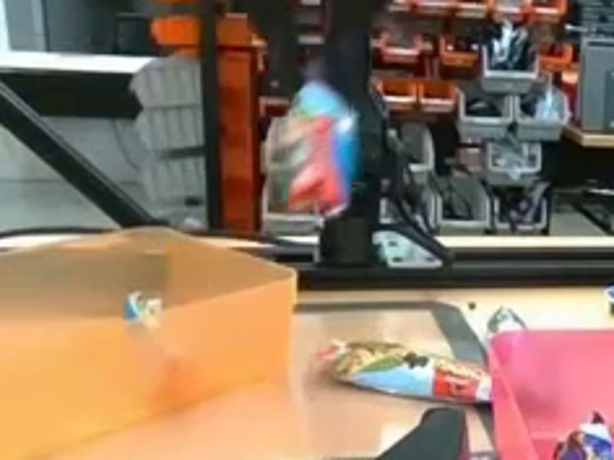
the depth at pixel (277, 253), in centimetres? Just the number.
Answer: 81.1
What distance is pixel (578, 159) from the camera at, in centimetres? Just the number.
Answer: 260.1
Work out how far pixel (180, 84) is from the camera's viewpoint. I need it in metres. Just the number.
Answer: 2.896
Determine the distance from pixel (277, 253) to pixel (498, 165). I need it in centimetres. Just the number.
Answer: 166.4
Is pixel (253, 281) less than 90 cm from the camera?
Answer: yep
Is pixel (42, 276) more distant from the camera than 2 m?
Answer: nope
